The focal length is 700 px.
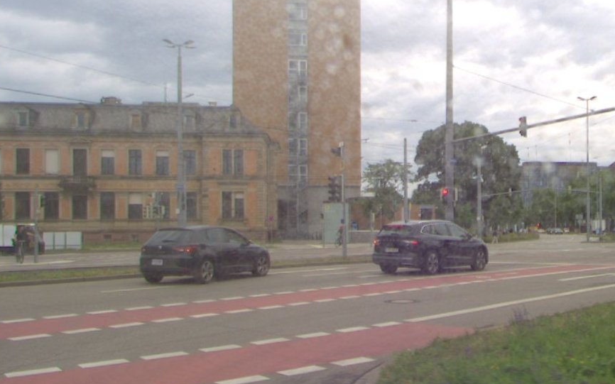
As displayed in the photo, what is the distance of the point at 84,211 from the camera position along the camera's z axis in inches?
2941

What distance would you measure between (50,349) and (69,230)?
6718 centimetres

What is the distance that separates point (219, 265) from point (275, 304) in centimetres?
515

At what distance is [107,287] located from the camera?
17234 millimetres

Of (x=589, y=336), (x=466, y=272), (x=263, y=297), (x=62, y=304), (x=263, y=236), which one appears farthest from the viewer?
(x=263, y=236)

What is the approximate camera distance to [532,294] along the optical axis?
14.7m

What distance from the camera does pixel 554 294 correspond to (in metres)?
14.6

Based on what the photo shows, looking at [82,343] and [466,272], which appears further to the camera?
[466,272]

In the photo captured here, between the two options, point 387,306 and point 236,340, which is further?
point 387,306

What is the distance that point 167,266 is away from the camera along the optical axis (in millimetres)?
17528

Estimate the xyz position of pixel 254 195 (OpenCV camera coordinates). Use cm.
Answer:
(-506, 38, 7279)

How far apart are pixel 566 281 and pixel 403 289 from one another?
5.05 m

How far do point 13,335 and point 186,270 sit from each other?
7.12 m

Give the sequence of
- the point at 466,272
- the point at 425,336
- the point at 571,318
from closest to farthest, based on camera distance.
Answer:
the point at 425,336, the point at 571,318, the point at 466,272

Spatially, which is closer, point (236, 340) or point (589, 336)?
point (589, 336)

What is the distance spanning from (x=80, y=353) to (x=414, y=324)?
4.64 metres

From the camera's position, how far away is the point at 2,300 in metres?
14.6

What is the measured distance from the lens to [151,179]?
7369cm

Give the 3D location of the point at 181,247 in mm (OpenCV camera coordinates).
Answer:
(-2961, 1315, 17600)

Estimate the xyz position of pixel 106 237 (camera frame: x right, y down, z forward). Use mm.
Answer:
(-19577, 4471, 73658)

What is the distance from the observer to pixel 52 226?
7359cm

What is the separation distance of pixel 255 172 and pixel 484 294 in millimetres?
58818

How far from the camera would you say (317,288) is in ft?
54.7
